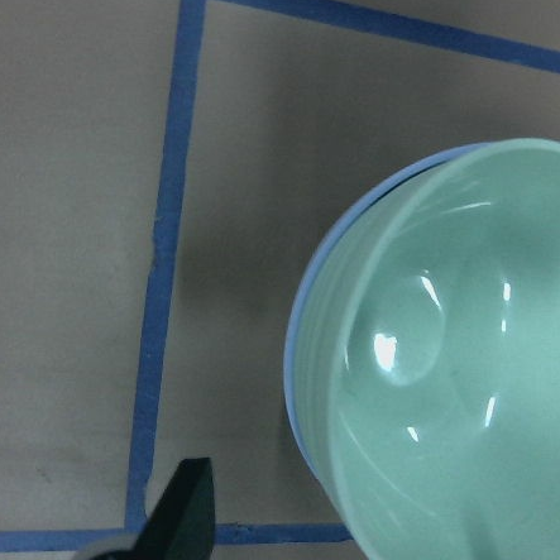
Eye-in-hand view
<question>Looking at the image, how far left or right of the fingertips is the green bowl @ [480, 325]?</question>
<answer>Right 5.1 centimeters.</answer>
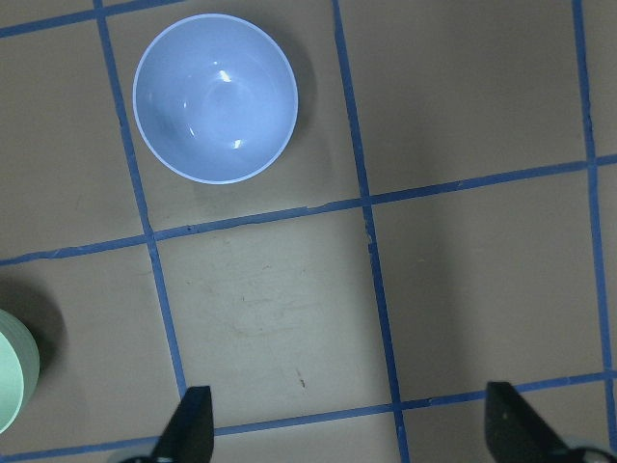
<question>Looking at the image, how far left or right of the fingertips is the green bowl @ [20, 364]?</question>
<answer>Left 30.5 centimeters.</answer>
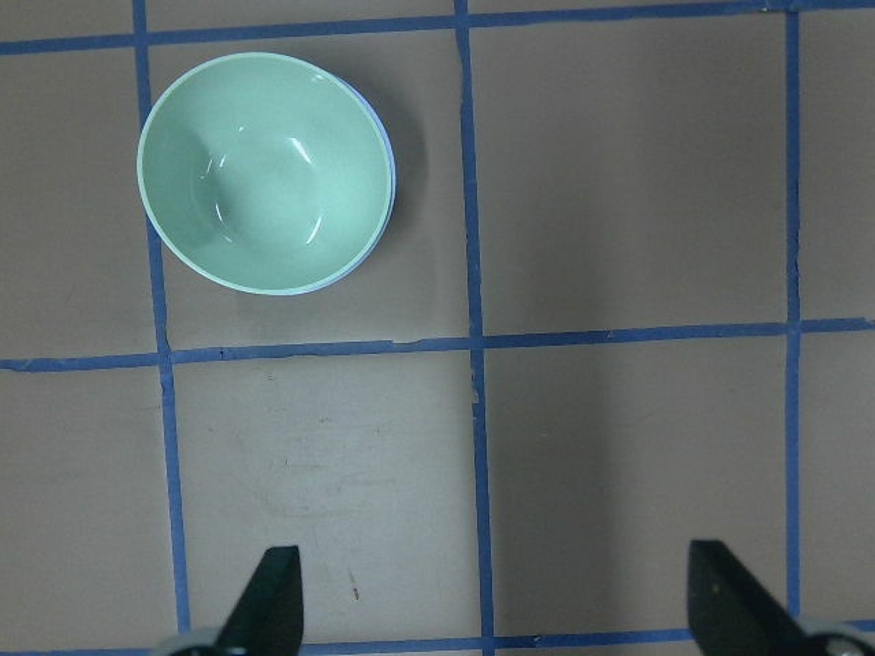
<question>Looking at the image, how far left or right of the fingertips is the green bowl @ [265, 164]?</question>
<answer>Left 14.4 centimeters.</answer>
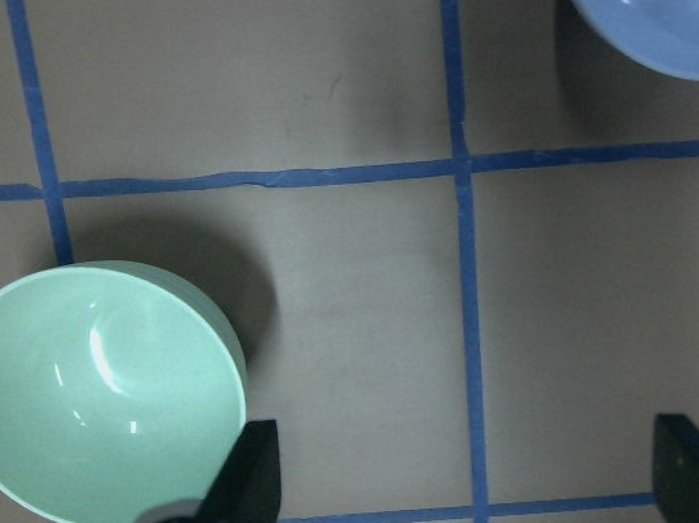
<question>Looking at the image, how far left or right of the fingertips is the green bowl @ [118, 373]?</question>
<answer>Left 19.3 centimeters.</answer>
